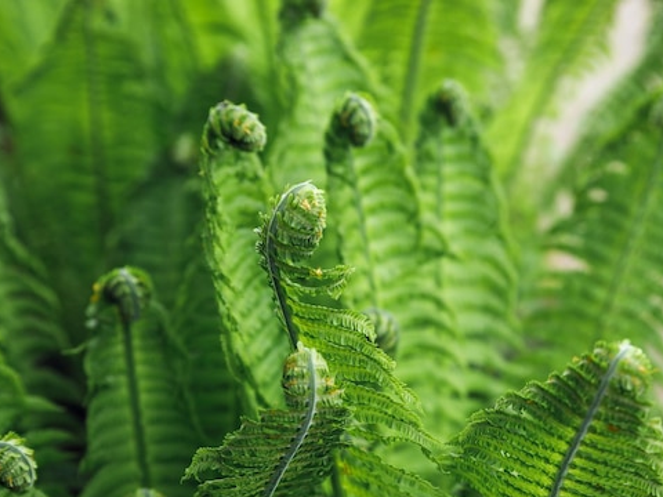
How far off is the fern frond @ (363, 395) from whoever took this picture?
=> Around 0.94 m.
Quick one: the spot at (622, 303) or the curled fern shoot @ (238, 257), which is farther out from the camera?
=> The spot at (622, 303).
Is the spot at (503, 254) nearer than 2 m to the camera or not?
=> Yep.
Estimate how far from the lens the spot at (64, 119) is.
=> Around 1.46 m.
